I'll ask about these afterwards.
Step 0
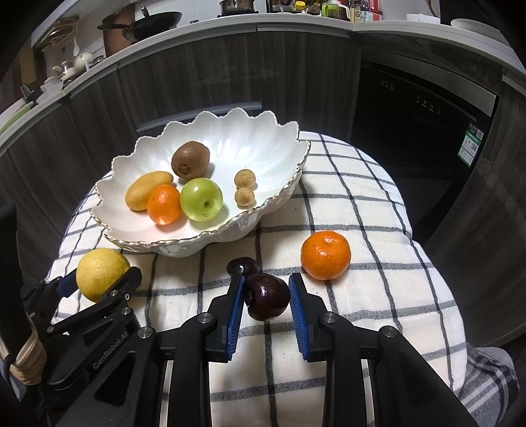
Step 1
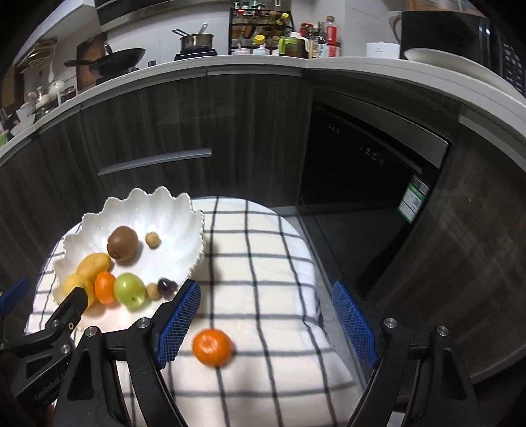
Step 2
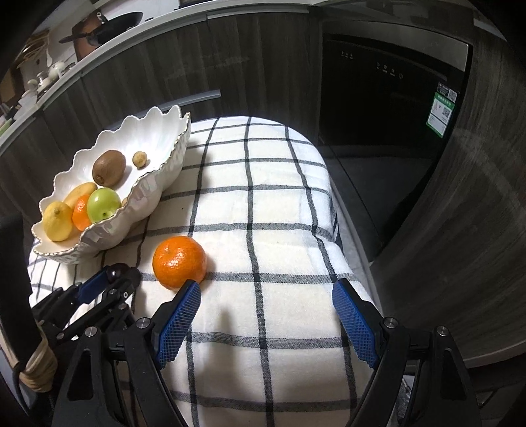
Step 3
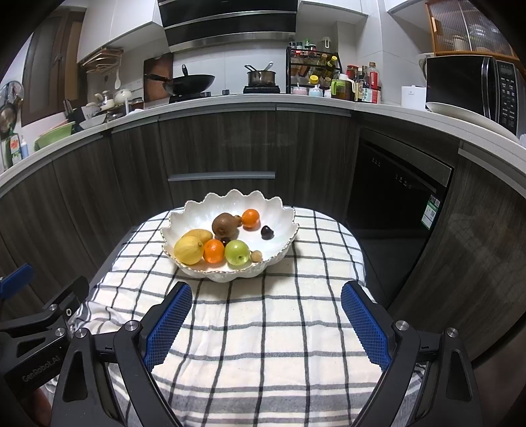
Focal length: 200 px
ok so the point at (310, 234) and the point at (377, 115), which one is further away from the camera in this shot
point at (377, 115)
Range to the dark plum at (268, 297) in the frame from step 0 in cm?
10.3
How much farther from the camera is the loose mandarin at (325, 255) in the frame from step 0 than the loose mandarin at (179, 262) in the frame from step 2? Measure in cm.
2.5
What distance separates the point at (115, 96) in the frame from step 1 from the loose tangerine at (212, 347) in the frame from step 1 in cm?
89.5
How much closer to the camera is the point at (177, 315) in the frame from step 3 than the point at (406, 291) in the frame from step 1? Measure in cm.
24.6
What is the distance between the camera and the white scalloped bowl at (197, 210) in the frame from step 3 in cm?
49.0
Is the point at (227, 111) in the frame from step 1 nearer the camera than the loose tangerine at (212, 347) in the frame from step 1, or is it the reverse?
loose tangerine at (212, 347) in the frame from step 1
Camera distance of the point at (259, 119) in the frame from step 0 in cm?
29.4
